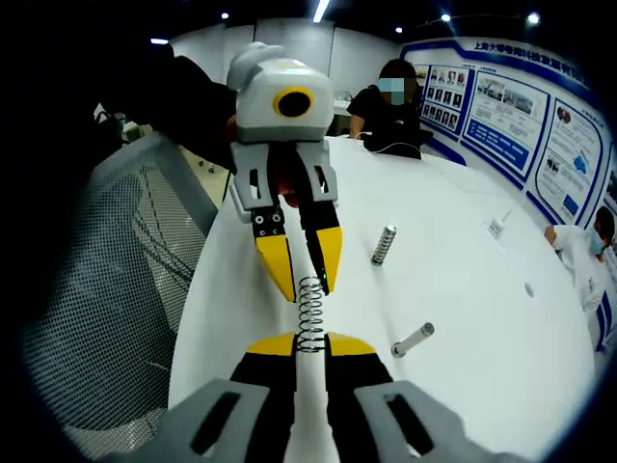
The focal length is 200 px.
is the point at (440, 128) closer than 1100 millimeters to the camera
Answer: no
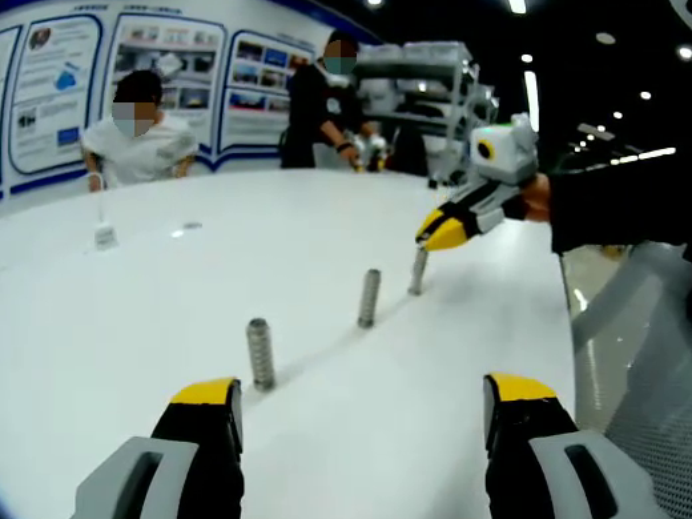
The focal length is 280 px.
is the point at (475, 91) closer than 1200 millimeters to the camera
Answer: no
